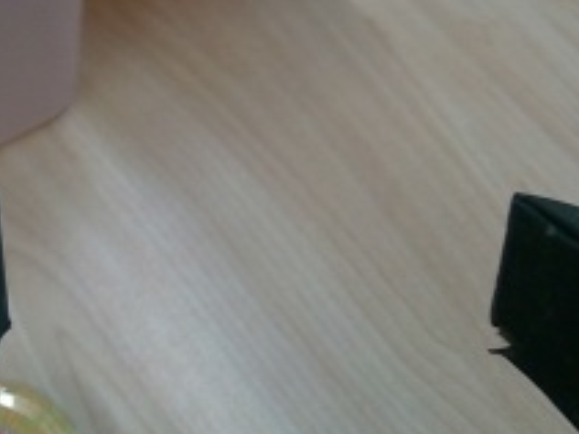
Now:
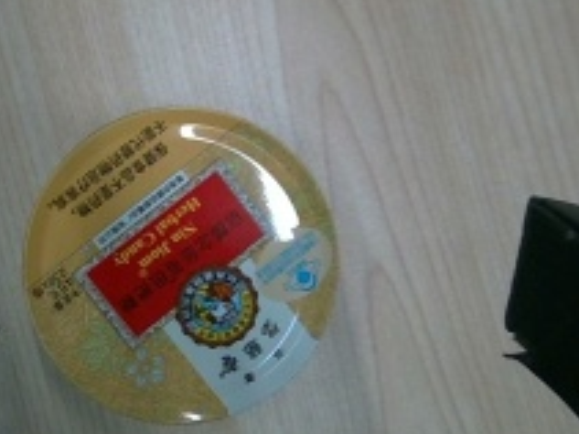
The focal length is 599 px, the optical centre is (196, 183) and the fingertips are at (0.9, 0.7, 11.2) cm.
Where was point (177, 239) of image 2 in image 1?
out of view
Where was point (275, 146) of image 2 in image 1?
[19, 388]
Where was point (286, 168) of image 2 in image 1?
[30, 401]
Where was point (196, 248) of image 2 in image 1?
out of view
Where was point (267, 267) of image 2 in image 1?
out of view
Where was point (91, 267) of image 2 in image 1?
out of view
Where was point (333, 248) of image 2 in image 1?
out of view
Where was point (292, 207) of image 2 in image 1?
[42, 426]
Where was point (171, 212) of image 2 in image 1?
out of view
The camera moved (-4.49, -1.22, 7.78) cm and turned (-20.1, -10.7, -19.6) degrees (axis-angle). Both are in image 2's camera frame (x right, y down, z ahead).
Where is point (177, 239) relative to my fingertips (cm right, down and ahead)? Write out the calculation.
In image 1: out of view, so can't triangulate
Estimated depth ≈ 12.9 cm
Right of the camera = (x - centre x) * depth / focal length = (177 - 196) * 12.9 / 599 = -0.4 cm
Down from the camera = (y - centre y) * depth / focal length = (239 - 183) * 12.9 / 599 = 1.2 cm
From the fingertips = (right, down, depth) - fingertips = (-0.4, 1.2, 12.9) - (0.9, 0.7, 11.2) = (-1.3, 0.5, 1.7) cm
Between the fingers? maybe
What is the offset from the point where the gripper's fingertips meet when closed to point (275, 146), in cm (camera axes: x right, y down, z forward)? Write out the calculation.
In image 1: (19, 388)
Lens distortion: small
Corrected for the turn = (19, 388) rotated by (20.1, 10.7, 19.6) degrees = (120, 124)
Disparity in x = 120 - 275 = -155 px
Pixels from centre = 120 - 196 = -76 px
Depth = (focal length * move right - pixels from centre * move ahead) / disparity = (599 * (-4.49) - (-76) * 7.78) / (-155) = (-2689.51 - (-591.28)) / (-155) = -2098.23 / (-155) = 13.5 cm
Right of the camera = (x - centre x) * depth / focal length = (275 - 196) * 13.5 / 599 = 1.8 cm
Down from the camera = (y - centre y) * depth / focal length = (146 - 183) * 13.5 / 599 = -0.8 cm
From the fingertips = (right, down, depth) - fingertips = (1.8, -0.8, 13.5) - (0.9, 0.7, 11.2) = (0.9, -1.5, 2.3) cm
Between the fingers? no
